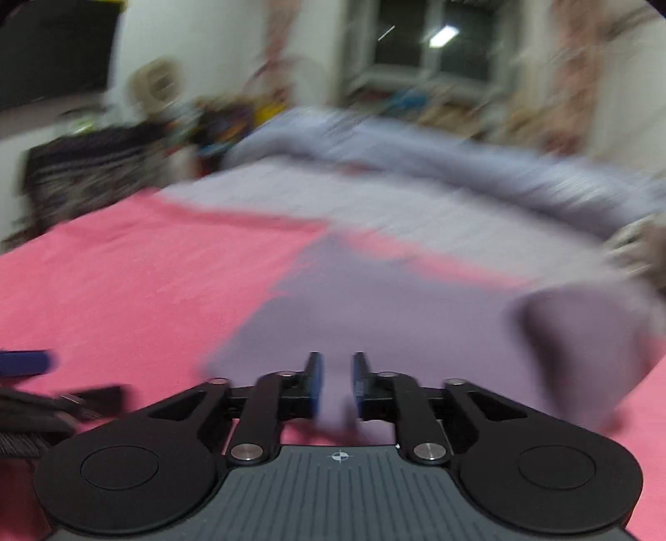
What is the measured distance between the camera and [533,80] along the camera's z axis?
155.1 cm

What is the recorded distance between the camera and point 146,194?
48.6 cm

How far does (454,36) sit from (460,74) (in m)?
0.426

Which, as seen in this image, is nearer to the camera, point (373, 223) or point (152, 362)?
point (152, 362)

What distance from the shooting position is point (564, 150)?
60.74 inches

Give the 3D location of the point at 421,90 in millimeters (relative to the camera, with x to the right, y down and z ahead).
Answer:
(752, -1844, 2424)

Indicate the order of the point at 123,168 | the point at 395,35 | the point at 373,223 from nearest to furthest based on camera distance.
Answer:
the point at 373,223, the point at 123,168, the point at 395,35

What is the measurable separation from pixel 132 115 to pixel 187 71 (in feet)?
1.816

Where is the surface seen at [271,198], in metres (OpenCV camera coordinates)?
(-0.134, -0.173, 0.576)

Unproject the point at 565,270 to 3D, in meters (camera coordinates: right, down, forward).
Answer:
(0.445, -0.035, 0.503)

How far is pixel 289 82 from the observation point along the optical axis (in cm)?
203.8

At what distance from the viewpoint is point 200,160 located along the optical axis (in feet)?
5.033

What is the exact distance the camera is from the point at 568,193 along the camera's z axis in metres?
0.724

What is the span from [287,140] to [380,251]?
2.222ft

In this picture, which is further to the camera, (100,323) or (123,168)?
(123,168)

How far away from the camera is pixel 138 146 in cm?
112.9

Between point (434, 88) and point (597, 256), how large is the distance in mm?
2507

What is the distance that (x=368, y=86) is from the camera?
2534 millimetres

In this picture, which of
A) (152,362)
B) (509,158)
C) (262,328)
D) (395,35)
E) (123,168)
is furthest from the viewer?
(395,35)

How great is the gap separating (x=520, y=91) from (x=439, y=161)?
168.0 centimetres

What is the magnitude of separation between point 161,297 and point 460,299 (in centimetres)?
28.7

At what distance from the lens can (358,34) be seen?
226.3cm

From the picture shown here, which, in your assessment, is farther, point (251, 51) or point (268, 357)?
point (251, 51)
